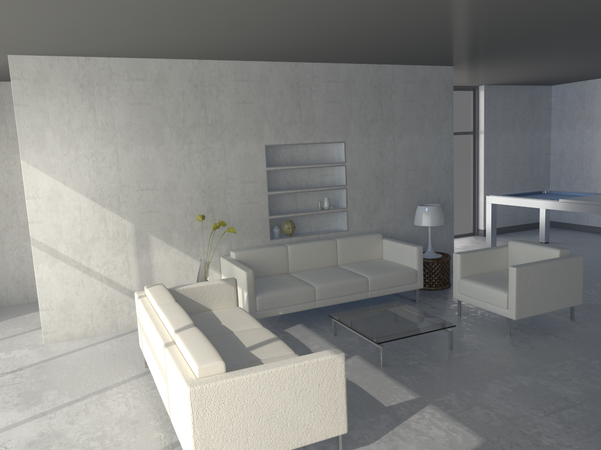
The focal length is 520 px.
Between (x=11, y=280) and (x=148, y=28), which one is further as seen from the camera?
(x=11, y=280)

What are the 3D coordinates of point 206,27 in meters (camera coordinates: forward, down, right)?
(3.69, -1.40, -0.66)

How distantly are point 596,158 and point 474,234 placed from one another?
7.41ft

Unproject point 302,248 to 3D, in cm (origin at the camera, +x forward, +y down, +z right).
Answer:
(533, 24, 2)

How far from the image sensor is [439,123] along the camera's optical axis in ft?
20.2

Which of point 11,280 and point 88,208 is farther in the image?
point 11,280

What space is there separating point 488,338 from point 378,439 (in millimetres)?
1804

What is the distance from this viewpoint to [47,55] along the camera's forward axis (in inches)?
173

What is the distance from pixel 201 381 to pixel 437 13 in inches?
112

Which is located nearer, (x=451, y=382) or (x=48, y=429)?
(x=48, y=429)

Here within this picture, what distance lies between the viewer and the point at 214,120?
506 cm

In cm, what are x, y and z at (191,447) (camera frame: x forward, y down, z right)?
(237, 102, -50)

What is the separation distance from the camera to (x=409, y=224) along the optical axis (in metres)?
6.15

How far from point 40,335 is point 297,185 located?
2.95 metres

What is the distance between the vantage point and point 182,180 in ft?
16.4

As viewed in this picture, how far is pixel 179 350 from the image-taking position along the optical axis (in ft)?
9.08

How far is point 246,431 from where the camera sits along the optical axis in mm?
2446

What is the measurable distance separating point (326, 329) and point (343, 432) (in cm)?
202

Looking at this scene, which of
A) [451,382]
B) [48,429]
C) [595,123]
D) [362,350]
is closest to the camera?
[48,429]

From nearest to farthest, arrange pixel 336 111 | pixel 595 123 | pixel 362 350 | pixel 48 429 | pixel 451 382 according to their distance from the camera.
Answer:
pixel 48 429
pixel 451 382
pixel 362 350
pixel 336 111
pixel 595 123

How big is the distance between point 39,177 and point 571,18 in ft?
14.7

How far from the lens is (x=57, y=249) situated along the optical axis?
4609 millimetres

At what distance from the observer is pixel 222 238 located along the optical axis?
17.1 ft
